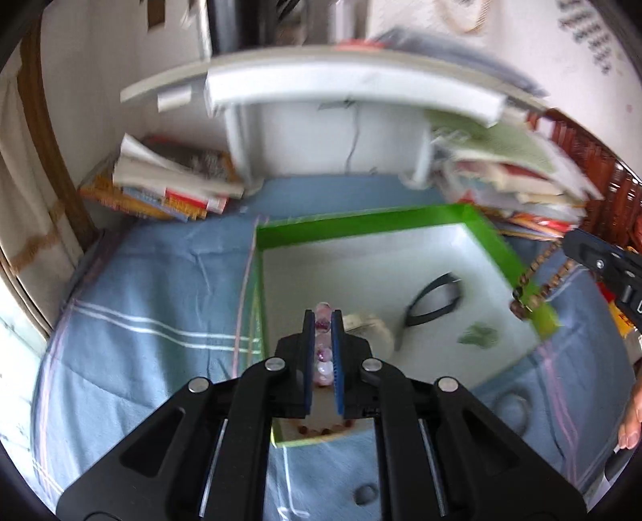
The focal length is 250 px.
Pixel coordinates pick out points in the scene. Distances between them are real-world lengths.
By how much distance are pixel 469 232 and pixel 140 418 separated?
1.509 ft

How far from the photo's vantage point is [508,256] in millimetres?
225

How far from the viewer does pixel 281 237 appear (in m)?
0.263

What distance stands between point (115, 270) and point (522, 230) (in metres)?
0.688

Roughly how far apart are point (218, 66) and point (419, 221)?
0.269m

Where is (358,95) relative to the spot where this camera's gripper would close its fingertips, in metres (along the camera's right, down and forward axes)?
(0.028, -0.150, 0.022)

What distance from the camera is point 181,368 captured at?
208 millimetres

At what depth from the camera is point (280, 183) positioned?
471 millimetres

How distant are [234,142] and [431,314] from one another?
1.283 feet

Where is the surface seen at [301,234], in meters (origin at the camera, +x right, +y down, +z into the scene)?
(-0.020, -0.021, 0.267)

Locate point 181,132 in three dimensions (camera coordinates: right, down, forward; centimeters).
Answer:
(-28.2, -24.8, 39.8)

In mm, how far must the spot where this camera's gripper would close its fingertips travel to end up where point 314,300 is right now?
141

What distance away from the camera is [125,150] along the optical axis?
24.5 centimetres

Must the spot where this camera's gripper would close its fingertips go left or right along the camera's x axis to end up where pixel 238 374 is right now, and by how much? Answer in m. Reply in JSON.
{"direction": "left", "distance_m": 0.080}

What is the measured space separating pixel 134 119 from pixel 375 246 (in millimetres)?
544

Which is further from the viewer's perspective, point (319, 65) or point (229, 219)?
point (229, 219)

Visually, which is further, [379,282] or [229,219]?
[229,219]

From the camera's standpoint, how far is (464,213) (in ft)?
0.959

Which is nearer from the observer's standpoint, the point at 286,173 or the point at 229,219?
the point at 229,219

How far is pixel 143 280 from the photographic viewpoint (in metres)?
0.284

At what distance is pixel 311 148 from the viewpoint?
46.8 cm

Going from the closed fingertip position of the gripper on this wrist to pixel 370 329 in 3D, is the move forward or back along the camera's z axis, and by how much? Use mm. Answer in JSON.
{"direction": "forward", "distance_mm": 87}

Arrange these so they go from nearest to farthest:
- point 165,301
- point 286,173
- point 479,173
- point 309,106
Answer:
point 165,301, point 479,173, point 309,106, point 286,173

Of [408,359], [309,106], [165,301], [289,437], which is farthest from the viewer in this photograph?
[309,106]

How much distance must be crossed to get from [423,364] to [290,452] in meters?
0.152

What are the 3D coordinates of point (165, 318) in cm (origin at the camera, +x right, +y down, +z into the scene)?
(-18.5, 7.7, 24.7)

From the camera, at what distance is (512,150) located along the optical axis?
0.215 m
